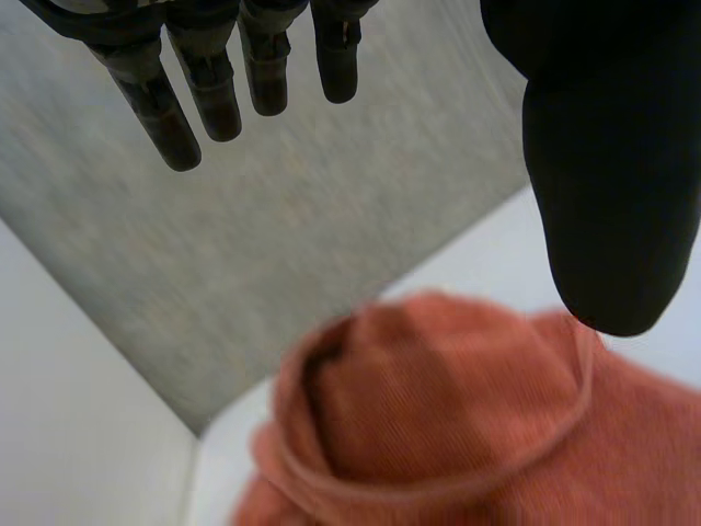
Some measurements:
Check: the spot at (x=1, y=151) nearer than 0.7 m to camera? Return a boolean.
true
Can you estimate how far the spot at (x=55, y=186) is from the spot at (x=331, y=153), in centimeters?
about 30.6 cm
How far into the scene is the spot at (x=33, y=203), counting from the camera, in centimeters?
about 45.6 cm
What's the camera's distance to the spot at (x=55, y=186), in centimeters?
about 45.9 cm
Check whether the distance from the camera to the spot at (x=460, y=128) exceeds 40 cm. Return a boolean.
true
